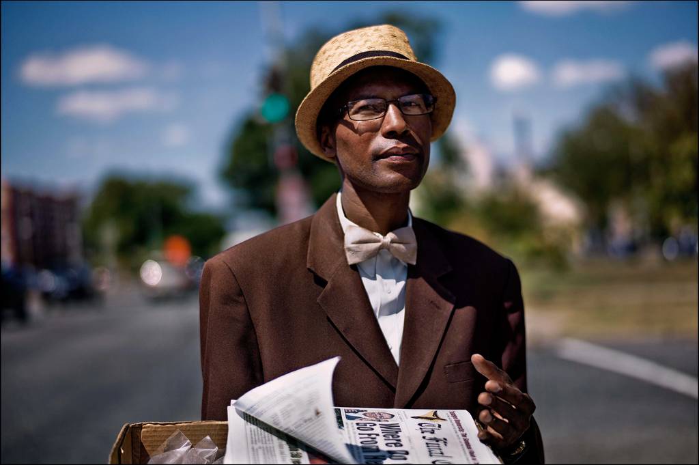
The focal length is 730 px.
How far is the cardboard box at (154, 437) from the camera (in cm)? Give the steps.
Edge pixels: (113, 443), (227, 441)
True span ≈ 27.0 cm
Span in pixels = sqrt((227 - 113)^2 + (443 - 441)^2) = 114 px
Distance = focal length * true span / span in pixels = 730 * 27.0 / 114 = 172.9 cm
